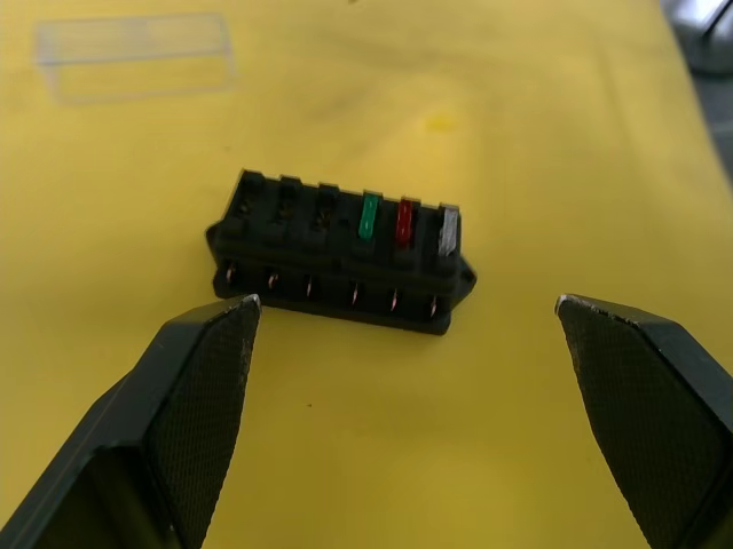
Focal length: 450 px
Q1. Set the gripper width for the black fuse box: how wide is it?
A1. Approx. 0.045 metres

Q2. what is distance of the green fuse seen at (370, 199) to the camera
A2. Approx. 0.159 metres

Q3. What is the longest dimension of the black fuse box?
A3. Approx. 0.107 metres

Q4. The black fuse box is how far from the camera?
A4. Approx. 0.154 metres

